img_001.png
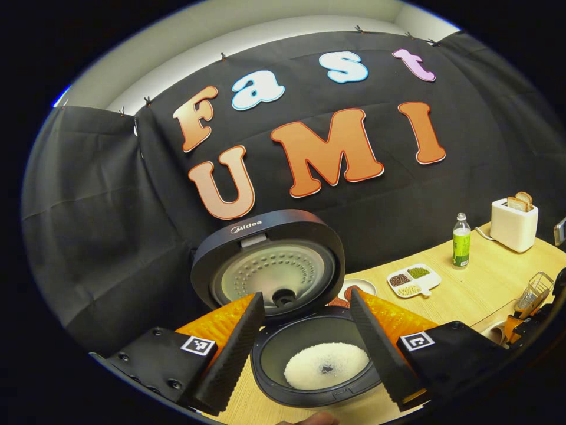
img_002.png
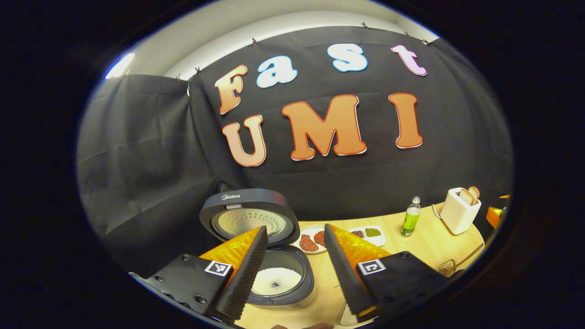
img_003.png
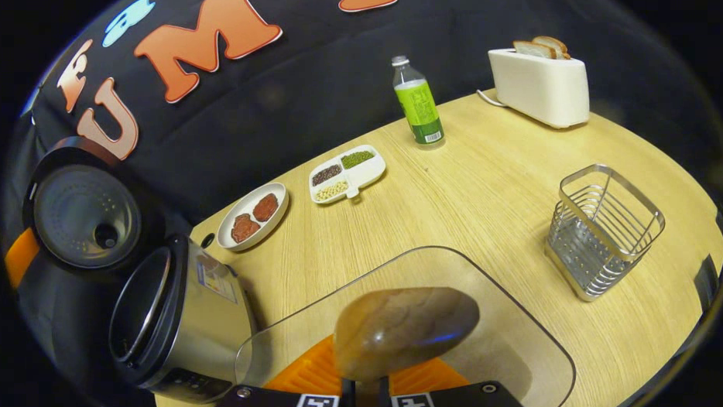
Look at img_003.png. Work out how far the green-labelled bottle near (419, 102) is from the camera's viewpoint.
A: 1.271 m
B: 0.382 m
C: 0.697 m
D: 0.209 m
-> B
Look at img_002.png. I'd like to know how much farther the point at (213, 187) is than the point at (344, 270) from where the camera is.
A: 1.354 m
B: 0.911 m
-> B
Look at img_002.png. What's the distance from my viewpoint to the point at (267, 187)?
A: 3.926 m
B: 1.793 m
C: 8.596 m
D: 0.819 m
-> D
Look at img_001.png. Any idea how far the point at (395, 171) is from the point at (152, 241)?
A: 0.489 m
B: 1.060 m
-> B
